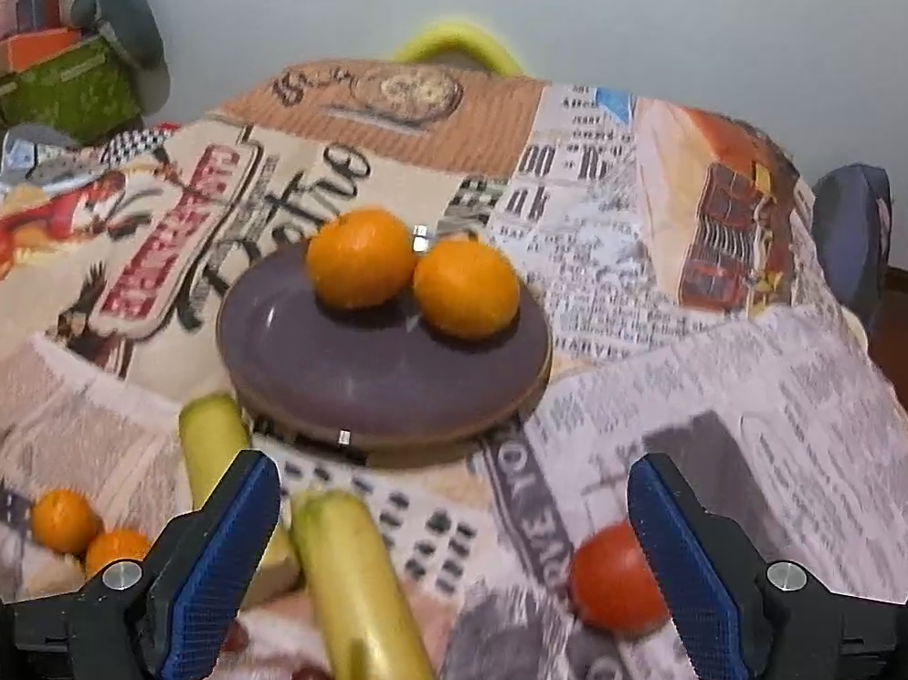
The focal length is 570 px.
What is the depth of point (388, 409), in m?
0.28
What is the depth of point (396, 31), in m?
1.29
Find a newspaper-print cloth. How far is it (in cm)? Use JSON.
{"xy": [657, 224], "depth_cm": 42.8}
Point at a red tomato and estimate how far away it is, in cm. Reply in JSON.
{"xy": [611, 583], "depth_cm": 20.2}
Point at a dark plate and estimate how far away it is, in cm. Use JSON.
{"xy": [367, 381], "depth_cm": 30.6}
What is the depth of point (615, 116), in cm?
56.8
